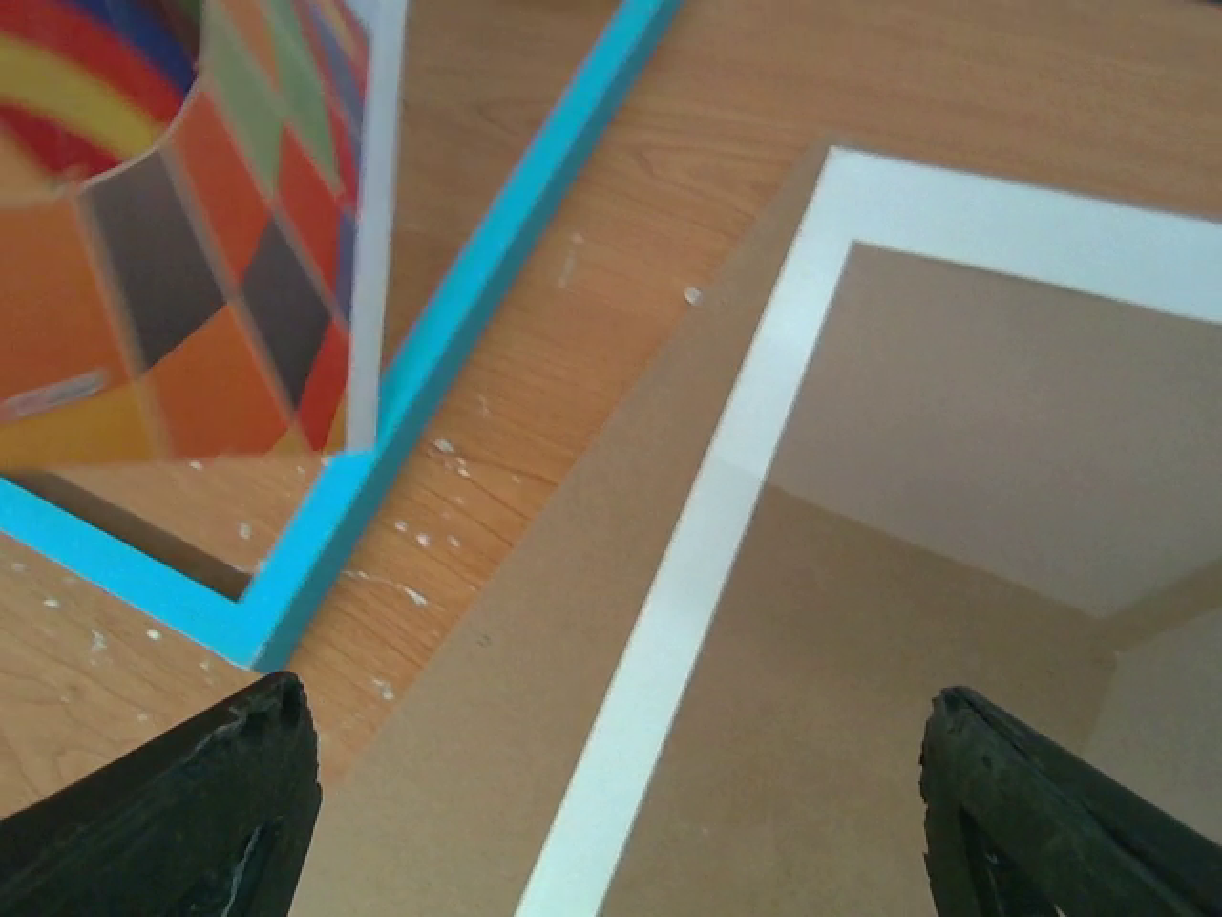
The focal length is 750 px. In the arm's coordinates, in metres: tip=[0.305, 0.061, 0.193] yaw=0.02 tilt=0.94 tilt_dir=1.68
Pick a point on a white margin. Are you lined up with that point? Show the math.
White margin: pixel (1152, 258)
Where the gripper would land if it went straight down: (687, 777)
Offset right in the image ~ 0.207 m
Offset up in the image ~ 0.202 m
Image right, in the arm's axes = (cos(yaw), sin(yaw)) = (cos(0.02), sin(0.02)) = (1.000, 0.020)
Image up, in the arm's axes = (-sin(yaw), cos(yaw)) = (-0.020, 1.000)
Move = offset right * image right + offset up * image up = 0.207 * (1.000, 0.020) + 0.202 * (-0.020, 1.000) = (0.203, 0.206) m
New position = tip + move = (0.305, 0.061) + (0.203, 0.206) = (0.508, 0.267) m
Distance to move = sqrt(0.203**2 + 0.206**2) = 0.289 m
Lined up (within 0.02 m)? 0.289 >= 0.02, so no
